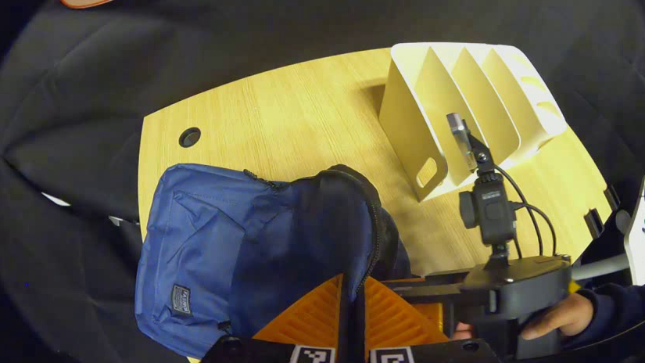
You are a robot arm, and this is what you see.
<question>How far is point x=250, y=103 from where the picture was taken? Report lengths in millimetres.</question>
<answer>around 542 millimetres</answer>
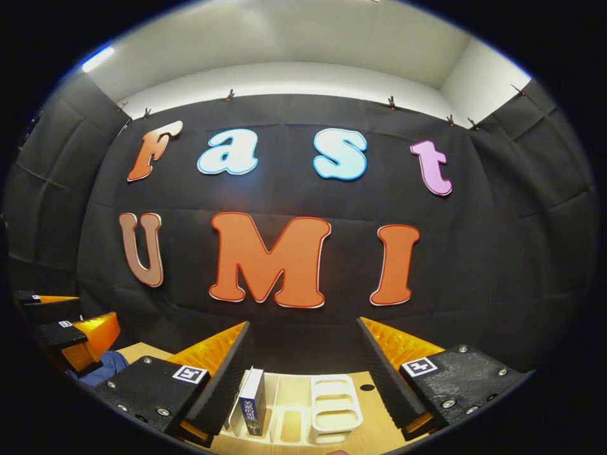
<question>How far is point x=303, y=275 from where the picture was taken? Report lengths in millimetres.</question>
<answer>around 578 millimetres</answer>
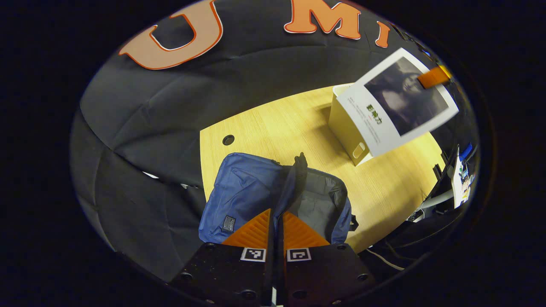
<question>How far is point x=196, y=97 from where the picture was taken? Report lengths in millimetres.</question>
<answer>around 400 millimetres</answer>
